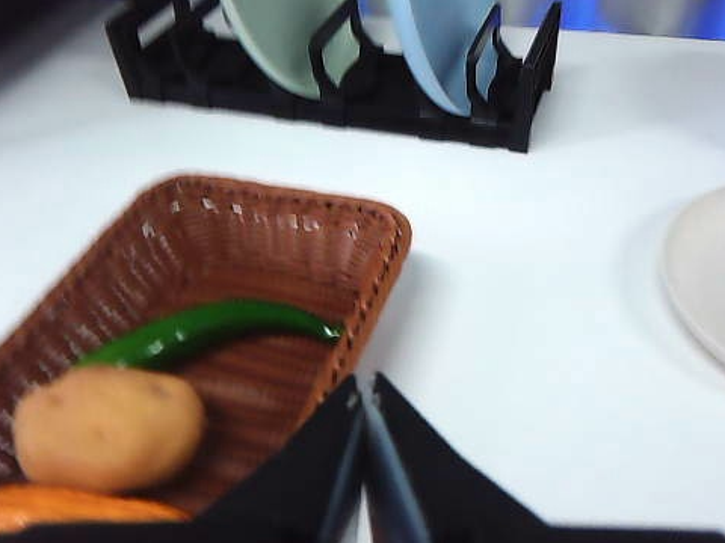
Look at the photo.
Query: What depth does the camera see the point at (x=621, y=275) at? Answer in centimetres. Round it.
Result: It's about 46 cm away.
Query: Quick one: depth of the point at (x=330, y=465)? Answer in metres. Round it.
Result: About 0.09 m from the camera.
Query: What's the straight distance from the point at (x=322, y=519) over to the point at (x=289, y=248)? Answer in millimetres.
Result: approx 388 mm
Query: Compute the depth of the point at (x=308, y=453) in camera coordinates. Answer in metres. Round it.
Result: Around 0.10 m.
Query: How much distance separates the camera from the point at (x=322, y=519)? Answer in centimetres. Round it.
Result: Roughly 8 cm.
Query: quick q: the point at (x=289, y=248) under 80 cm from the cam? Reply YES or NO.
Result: YES
